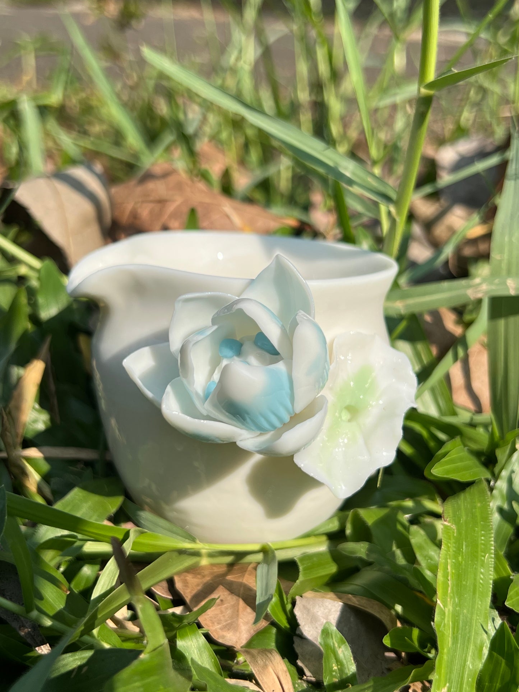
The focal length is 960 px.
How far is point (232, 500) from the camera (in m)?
0.235
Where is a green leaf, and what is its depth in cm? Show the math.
Location: (281, 133)
Endpoints: (142, 50), (393, 199)
Apparent size = sqrt((393 - 142)**2 + (199 - 50)**2) = 292 px
True size ~ 8.5 cm
Distance = focal length * true size / apparent size = 960 * 8.5 / 292 = 27.9 cm
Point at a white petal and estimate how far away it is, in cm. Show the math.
Location: (360, 412)
Endpoints: (336, 494), (381, 339)
Apparent size = sqrt((381 - 336)**2 + (494 - 339)**2) = 161 px
True size ~ 3.8 cm
Distance = focal length * true size / apparent size = 960 * 3.8 / 161 = 22.7 cm
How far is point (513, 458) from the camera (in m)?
0.258
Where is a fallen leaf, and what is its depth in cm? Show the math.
Location: (176, 203)
Endpoints: (113, 199), (292, 220)
Apparent size = sqrt((292 - 113)**2 + (220 - 199)**2) = 180 px
True size ~ 7.1 cm
Distance = focal length * true size / apparent size = 960 * 7.1 / 180 = 37.9 cm
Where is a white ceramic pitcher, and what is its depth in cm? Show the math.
Location: (145, 320)
Endpoints: (206, 538), (217, 234)
Apparent size = sqrt((217 - 206)**2 + (538 - 234)**2) = 304 px
True size ~ 7.6 cm
Distance = focal length * true size / apparent size = 960 * 7.6 / 304 = 24.0 cm
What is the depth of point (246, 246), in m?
0.284
